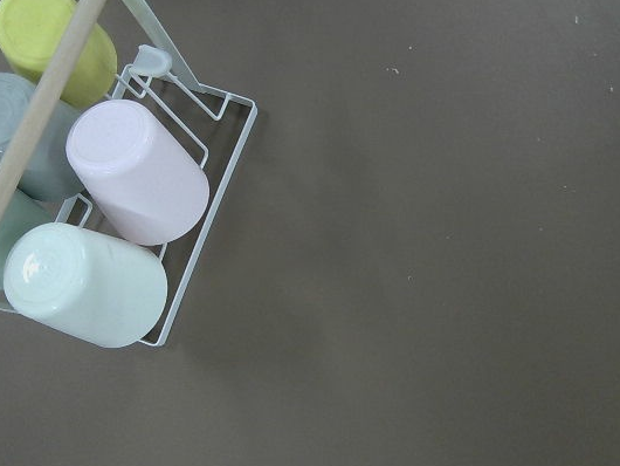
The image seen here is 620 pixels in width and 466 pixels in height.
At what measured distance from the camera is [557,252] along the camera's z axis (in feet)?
1.446

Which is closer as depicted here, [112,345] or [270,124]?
[112,345]

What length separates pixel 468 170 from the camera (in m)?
0.463

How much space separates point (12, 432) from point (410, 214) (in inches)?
14.99

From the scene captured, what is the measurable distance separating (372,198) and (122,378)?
26.0cm

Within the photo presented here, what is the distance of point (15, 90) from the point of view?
34.1 centimetres

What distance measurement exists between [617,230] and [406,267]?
17.0cm

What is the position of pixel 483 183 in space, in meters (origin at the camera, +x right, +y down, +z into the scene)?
(0.146, -0.042, 0.459)

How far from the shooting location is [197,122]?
49.8 cm

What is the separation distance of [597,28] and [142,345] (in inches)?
18.94

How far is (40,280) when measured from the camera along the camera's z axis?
305 mm

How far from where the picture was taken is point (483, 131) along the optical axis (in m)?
0.469

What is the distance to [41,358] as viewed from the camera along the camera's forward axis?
46.4 cm

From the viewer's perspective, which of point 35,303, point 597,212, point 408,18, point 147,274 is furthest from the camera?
point 408,18

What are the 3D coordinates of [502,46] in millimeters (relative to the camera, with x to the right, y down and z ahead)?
(171, -166, 485)

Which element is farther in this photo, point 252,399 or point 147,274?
point 252,399

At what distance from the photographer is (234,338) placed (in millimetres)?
451

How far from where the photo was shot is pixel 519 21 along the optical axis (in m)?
0.489

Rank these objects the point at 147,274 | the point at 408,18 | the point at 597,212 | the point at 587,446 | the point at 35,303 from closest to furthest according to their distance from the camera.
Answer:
the point at 35,303 < the point at 147,274 < the point at 587,446 < the point at 597,212 < the point at 408,18

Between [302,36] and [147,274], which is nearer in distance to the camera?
[147,274]

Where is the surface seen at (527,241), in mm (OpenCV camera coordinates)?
(177, 7, 445)

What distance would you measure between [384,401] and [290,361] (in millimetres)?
80

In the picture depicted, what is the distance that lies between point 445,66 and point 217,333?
0.307 m
